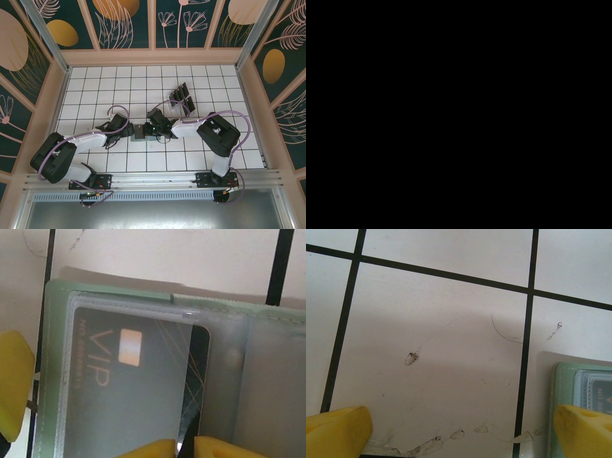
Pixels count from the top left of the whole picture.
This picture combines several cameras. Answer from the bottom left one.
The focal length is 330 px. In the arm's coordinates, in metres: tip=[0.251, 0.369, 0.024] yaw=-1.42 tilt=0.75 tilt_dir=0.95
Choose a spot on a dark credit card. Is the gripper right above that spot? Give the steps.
Dark credit card: pixel (132, 389)
Spot straight below the gripper: (196, 449)
Gap right in the image ≈ -0.025 m
Gap up in the image ≈ 0.017 m
Image right, in the arm's axes = (cos(yaw), sin(yaw)) = (cos(-1.42), sin(-1.42)) = (0.150, -0.989)
Image up, in the arm's axes = (-sin(yaw), cos(yaw)) = (0.989, 0.150)
Move = gap right × image right + gap up × image up = -0.025 × (0.150, -0.989) + 0.017 × (0.989, 0.150) = (0.013, 0.027) m
Target = tip + move = (0.251, 0.369) + (0.013, 0.027) = (0.264, 0.396) m
Length of the move = √(0.013² + 0.027²) = 0.030 m
Lined up (within 0.02 m)? 0.030 ≥ 0.02, so no
